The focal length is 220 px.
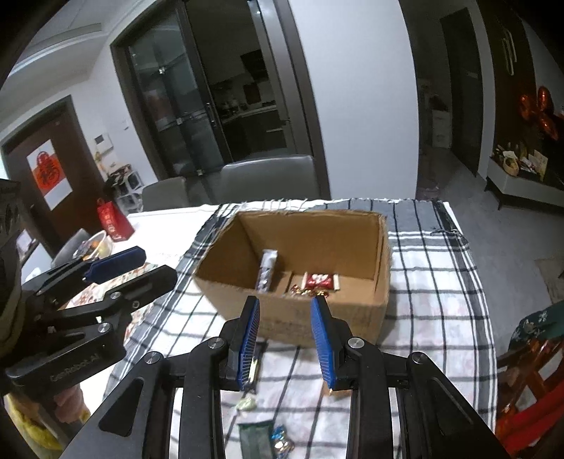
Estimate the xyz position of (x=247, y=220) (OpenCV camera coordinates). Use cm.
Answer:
(-6.3, -3.7, 35.8)

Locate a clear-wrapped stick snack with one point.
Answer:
[267,270]

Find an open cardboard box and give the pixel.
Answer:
(382, 268)

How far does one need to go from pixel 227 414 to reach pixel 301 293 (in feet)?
0.79

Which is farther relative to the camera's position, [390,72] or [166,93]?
[166,93]

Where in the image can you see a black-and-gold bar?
(255, 367)

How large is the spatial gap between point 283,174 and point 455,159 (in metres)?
2.92

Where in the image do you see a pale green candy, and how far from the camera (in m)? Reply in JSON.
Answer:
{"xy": [247, 404], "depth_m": 0.247}

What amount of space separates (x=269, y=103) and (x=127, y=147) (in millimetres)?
2309

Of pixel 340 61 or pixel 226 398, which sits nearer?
pixel 226 398

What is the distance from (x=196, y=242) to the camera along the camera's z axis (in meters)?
0.60

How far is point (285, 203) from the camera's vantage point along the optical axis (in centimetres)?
63.9

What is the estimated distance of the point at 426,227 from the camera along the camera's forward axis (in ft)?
1.42

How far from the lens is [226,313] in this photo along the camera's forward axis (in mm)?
294

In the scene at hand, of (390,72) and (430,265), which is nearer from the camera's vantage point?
(430,265)

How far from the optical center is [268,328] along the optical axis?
0.28m

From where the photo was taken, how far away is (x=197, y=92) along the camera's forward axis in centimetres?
122.6

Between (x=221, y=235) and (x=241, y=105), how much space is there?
3845mm

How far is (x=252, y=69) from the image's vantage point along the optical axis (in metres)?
2.69

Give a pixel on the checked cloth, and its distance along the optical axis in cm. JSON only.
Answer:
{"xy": [441, 300], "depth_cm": 29.8}

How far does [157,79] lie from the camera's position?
1.16m

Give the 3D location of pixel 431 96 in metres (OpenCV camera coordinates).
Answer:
(2.148, -2.140, 2.088)

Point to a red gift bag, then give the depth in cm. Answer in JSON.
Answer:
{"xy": [115, 217], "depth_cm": 70.3}
